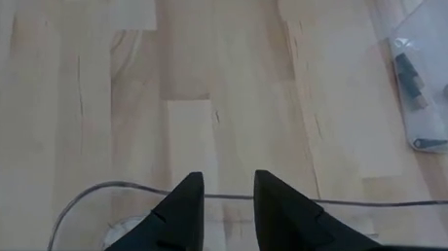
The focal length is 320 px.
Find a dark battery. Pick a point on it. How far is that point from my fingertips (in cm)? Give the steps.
Where the fingertips would meet: at (223, 182), depth: about 10.9 cm
Dark battery: at (404, 63), depth: about 34.4 cm
Ahead = object depth - fingertip depth = 34.4 - 10.9 = 23.5 cm
Right of the fingertips: about 22.2 cm
Down from the fingertips: about -9.0 cm
Straight-line distance = sqrt(ahead^2 + right^2 + down^2) = sqrt(23.5^2 + 22.2^2 + (-9.0)^2) = 33.6 cm
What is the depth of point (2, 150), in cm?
25.7
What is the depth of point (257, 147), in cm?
29.0
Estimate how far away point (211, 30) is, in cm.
32.7
